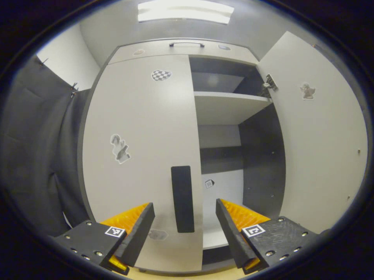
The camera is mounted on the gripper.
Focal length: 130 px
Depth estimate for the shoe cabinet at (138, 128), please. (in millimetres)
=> 229 mm
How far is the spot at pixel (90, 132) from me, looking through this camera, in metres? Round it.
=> 0.22 m
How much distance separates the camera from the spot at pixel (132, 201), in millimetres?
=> 197 mm
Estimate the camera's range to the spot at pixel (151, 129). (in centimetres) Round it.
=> 23 cm
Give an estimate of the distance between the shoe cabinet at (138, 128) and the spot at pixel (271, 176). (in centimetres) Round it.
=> 40 cm
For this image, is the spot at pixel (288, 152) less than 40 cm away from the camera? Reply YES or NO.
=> YES
